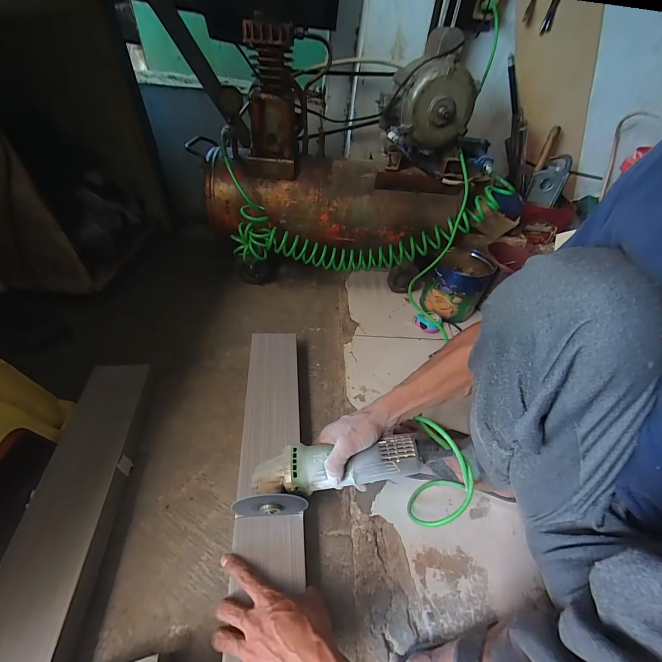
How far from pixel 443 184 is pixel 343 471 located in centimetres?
65.7

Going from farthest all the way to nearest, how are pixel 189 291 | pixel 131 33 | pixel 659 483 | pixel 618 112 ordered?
pixel 131 33
pixel 618 112
pixel 189 291
pixel 659 483

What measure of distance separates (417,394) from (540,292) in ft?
0.787

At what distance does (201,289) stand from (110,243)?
222 millimetres

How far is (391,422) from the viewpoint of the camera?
1.471 ft

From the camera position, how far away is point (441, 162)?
2.459 ft

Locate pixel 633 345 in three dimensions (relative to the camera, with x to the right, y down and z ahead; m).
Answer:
(0.200, 0.010, 0.206)

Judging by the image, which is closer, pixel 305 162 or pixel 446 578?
pixel 446 578

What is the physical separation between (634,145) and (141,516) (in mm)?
1624

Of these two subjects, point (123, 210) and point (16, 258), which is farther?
point (123, 210)

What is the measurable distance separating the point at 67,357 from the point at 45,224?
0.870ft

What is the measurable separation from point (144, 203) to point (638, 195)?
102.2 centimetres

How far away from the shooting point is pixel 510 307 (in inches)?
10.23

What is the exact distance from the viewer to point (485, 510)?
528mm

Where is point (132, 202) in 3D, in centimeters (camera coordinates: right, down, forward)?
(-54.5, -35.3, 85.5)

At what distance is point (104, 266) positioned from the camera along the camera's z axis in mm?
721

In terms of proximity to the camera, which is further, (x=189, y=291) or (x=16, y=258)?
(x=189, y=291)

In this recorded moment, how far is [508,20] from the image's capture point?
82.7 centimetres

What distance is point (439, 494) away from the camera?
53.9cm

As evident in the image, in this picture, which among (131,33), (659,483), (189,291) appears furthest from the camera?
(131,33)

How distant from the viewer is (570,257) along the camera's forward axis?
24.4cm

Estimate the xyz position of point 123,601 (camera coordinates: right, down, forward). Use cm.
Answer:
(-28.2, 36.7, 41.8)

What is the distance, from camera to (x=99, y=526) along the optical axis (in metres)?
0.455
